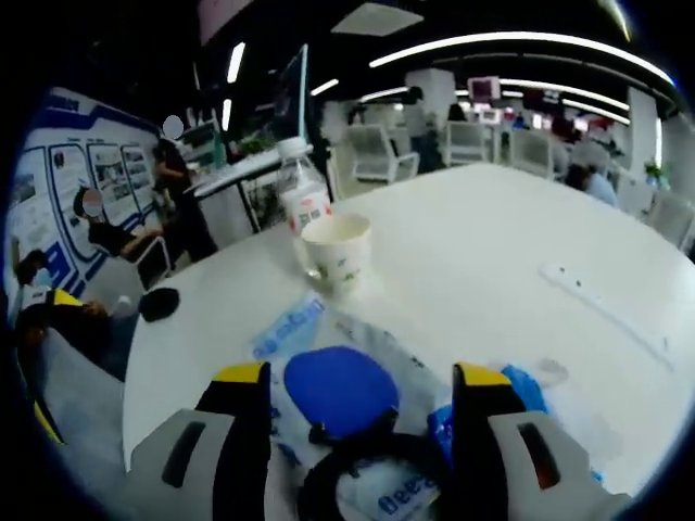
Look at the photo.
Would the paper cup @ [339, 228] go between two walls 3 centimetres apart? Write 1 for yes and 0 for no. 0
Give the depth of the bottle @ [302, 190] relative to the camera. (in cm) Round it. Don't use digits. twenty-four centimetres
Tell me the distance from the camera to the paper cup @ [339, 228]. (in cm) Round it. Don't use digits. twenty-six centimetres
